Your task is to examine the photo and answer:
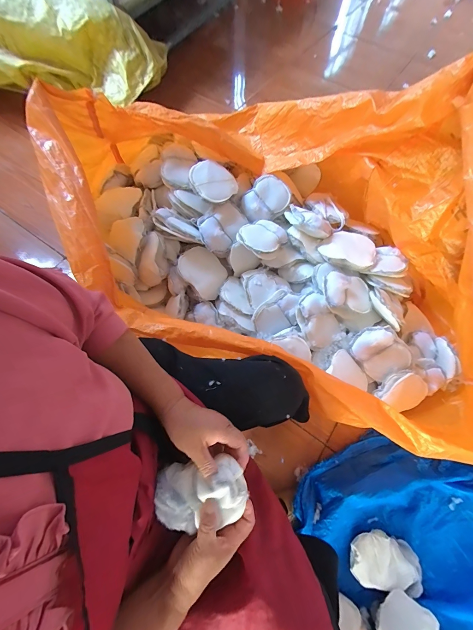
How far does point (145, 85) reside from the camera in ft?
4.390

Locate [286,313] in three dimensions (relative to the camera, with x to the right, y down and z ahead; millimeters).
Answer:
(158, -4, 849)

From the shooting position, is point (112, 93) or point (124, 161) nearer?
point (124, 161)

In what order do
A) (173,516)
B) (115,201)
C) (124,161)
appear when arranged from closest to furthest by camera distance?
(173,516) → (115,201) → (124,161)

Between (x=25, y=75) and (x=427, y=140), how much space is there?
144.8cm

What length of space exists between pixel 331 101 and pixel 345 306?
1.969ft

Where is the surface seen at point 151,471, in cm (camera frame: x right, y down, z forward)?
(-11.1, 20.6, 35.5)

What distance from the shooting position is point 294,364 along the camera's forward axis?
0.620 metres

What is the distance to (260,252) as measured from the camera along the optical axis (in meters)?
0.838

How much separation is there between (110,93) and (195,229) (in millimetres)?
996

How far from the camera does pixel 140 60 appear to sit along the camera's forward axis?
125.7 cm

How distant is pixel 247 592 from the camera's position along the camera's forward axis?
355mm

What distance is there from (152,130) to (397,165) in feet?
2.423

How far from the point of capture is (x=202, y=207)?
89.4 cm

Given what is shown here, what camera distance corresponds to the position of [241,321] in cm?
88.7

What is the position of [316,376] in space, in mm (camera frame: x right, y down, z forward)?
(179, 140, 610)

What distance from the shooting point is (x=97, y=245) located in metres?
0.662

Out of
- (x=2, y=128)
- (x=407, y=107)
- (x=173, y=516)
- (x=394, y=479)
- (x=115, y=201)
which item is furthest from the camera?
(x=2, y=128)

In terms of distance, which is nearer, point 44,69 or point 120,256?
point 120,256

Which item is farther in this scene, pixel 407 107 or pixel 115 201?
pixel 115 201

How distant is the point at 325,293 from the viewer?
2.679ft

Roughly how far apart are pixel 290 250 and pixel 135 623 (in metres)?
0.894

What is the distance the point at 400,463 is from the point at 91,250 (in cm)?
104.3
